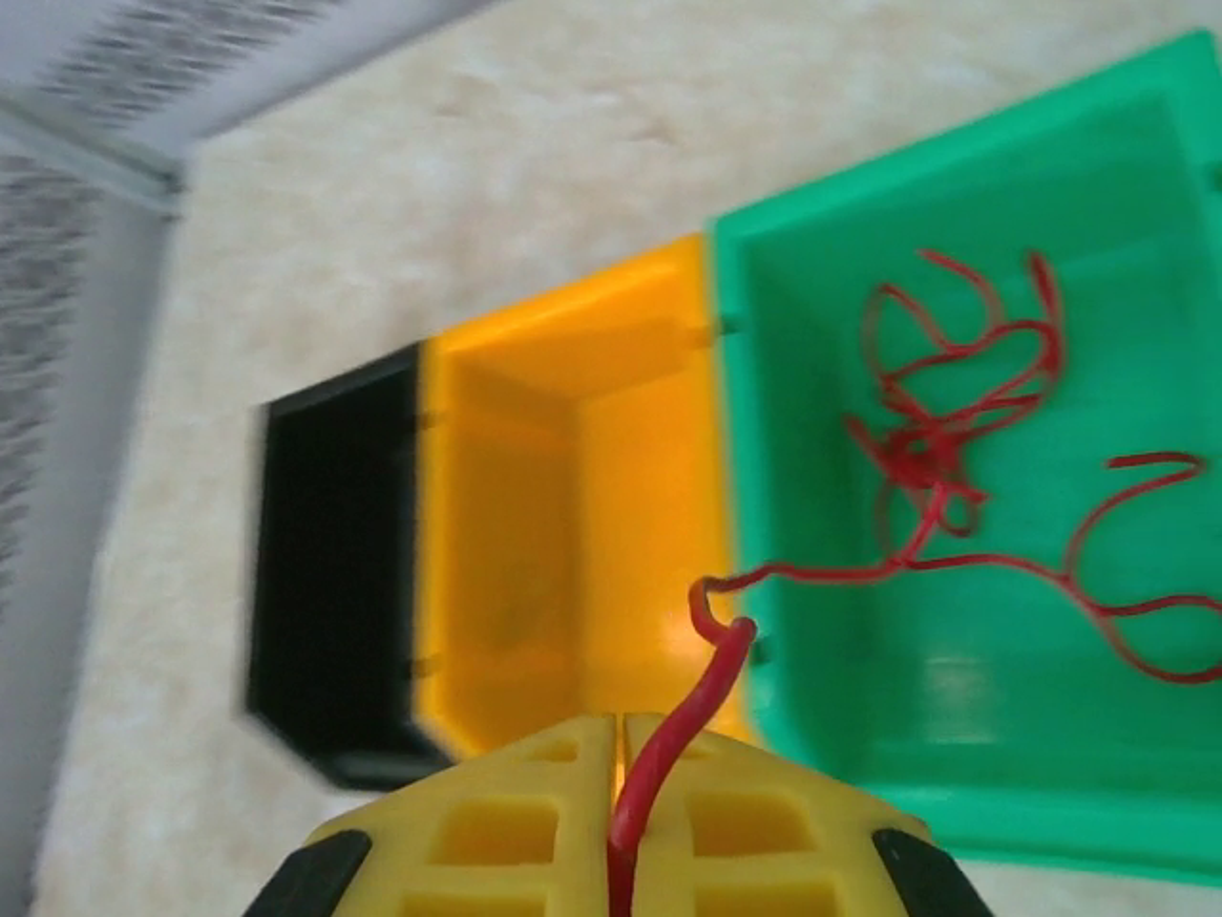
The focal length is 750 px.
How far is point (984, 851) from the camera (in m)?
0.19
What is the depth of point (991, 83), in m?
0.26
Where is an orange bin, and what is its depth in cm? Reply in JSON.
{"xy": [573, 518], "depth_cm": 32.6}
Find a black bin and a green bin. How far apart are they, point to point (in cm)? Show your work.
Black bin: at (335, 574), depth: about 36.8 cm
Green bin: at (1070, 763), depth: about 20.9 cm
Difference across the image: about 26.7 cm
Depth difference = 36.8 - 20.9 = 15.9 cm
Total distance = sqrt(difference across the image^2 + depth difference^2) = sqrt(26.7^2 + 15.9^2) = 31.1 cm
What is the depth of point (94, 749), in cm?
57.2
